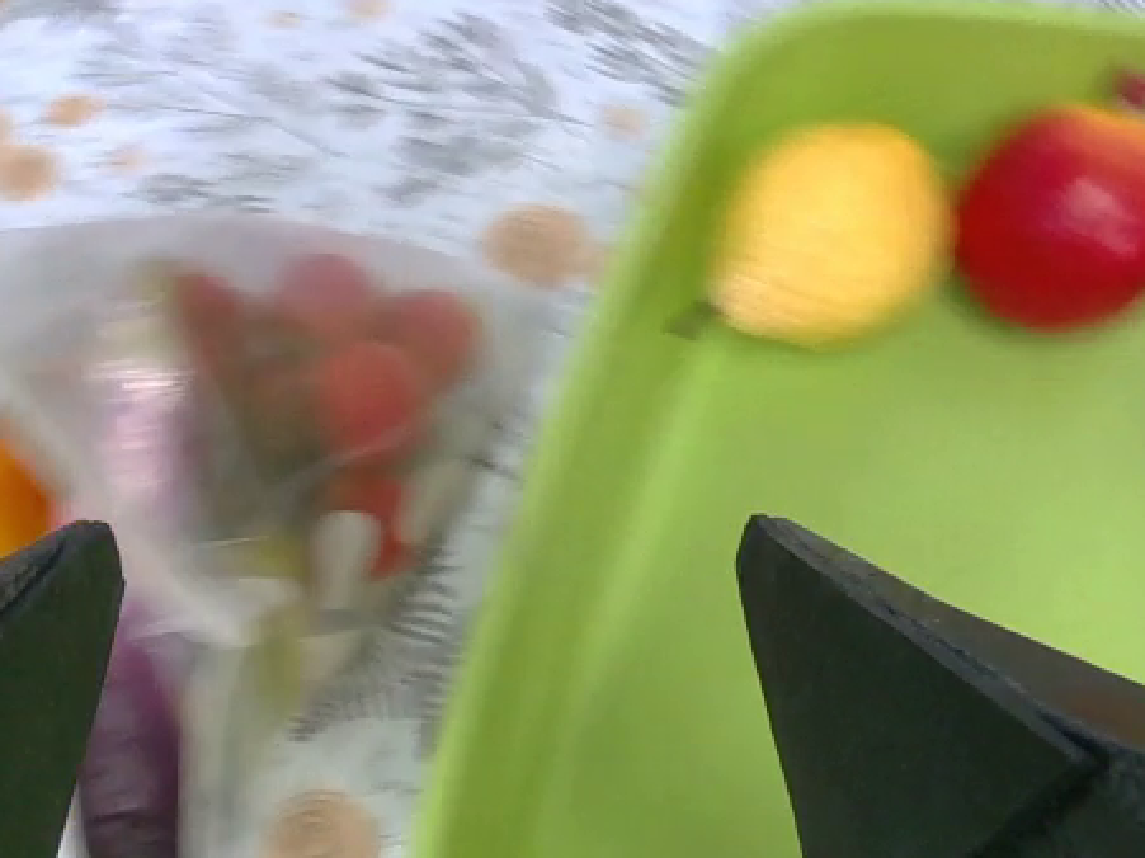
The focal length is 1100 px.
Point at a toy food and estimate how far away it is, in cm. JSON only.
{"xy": [1082, 196], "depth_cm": 33.0}
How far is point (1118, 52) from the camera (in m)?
0.345
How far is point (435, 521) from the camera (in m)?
0.392
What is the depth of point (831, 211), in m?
0.343
